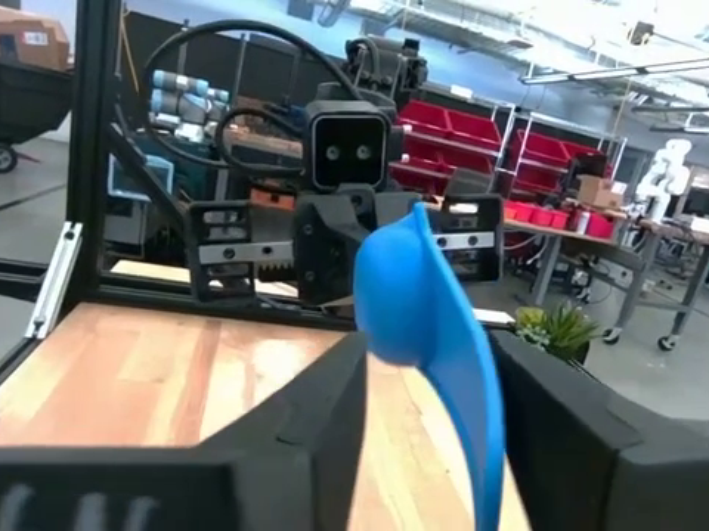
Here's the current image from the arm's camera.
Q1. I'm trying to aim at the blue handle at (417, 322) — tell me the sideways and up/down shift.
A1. Left by 0.2 cm, up by 0.4 cm.

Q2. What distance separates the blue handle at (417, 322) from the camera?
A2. 11.2 cm.

